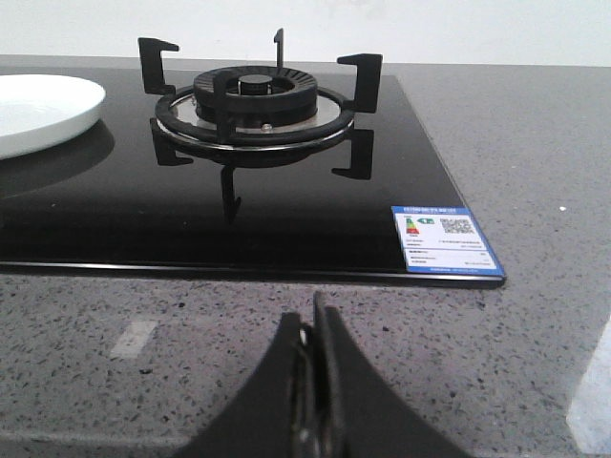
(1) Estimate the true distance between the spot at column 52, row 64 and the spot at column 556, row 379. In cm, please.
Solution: 67.2 cm.
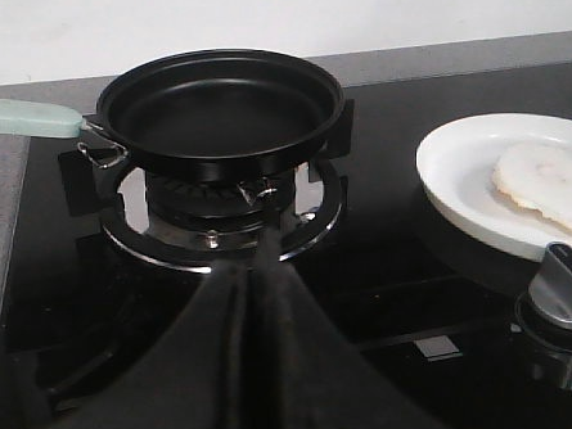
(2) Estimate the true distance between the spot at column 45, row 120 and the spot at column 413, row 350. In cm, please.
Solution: 24.2 cm.
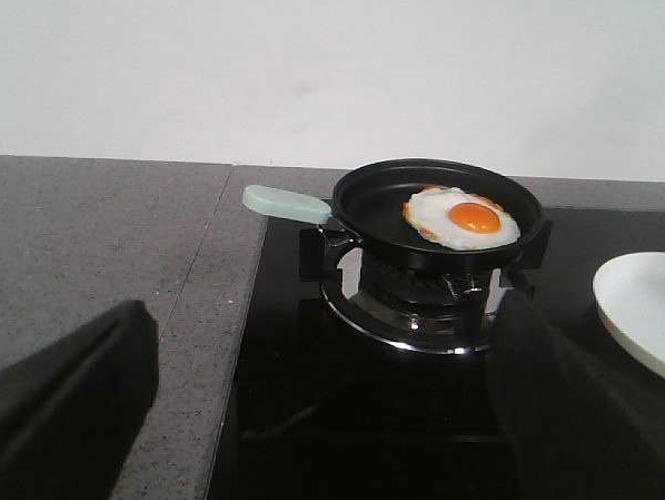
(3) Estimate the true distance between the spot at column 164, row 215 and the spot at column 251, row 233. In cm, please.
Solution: 10.0 cm.
